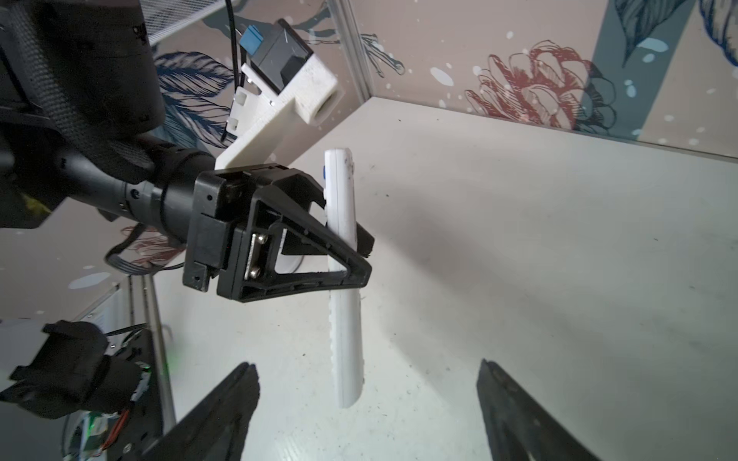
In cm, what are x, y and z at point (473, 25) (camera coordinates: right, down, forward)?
(19.6, -35.0, 48.2)

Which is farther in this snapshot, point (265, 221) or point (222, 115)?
point (222, 115)

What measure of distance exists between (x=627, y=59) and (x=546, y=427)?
1.669 ft

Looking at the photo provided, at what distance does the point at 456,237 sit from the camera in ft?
1.247

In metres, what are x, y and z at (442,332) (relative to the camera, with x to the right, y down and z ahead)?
(0.089, 0.118, 0.307)

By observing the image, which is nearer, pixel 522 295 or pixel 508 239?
pixel 522 295

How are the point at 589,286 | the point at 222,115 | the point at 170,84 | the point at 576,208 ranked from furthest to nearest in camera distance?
the point at 222,115 > the point at 170,84 > the point at 576,208 > the point at 589,286

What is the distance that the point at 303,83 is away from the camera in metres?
0.147

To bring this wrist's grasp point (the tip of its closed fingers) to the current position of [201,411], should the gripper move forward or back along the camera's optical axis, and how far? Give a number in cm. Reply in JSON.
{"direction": "back", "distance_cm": 2.5}

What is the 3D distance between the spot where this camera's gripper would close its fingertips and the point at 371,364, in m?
0.243

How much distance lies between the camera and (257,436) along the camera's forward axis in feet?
1.002

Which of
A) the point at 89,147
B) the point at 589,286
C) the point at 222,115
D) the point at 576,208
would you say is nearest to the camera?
the point at 89,147

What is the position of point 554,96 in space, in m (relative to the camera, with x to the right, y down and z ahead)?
(0.326, -0.213, 0.452)

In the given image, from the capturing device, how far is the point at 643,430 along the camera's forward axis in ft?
0.693

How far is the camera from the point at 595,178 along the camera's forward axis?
0.364 metres

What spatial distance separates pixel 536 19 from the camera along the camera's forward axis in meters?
0.408

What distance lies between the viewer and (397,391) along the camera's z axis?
287 mm

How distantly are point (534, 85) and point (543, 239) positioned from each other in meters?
0.295

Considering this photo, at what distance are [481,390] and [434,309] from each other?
243 millimetres

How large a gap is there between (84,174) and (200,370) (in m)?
0.335

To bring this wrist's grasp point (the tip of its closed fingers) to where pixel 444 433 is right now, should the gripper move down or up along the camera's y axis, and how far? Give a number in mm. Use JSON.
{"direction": "down", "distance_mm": 138}

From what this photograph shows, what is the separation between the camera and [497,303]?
1.007ft

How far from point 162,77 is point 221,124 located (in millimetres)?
127

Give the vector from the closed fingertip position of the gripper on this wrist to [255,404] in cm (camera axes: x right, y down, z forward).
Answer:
(-4.0, 1.1, 0.1)

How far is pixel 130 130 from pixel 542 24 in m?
0.544

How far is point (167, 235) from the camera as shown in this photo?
0.561 ft
